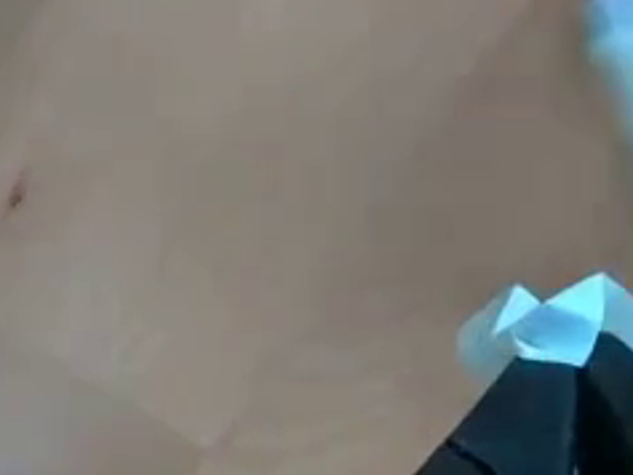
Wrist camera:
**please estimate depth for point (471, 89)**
Approximately 0.10 meters.

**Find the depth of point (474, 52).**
Approximately 0.10 meters.

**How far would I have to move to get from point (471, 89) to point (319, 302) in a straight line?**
Approximately 0.03 meters.

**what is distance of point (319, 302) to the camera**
Approximately 0.12 meters.

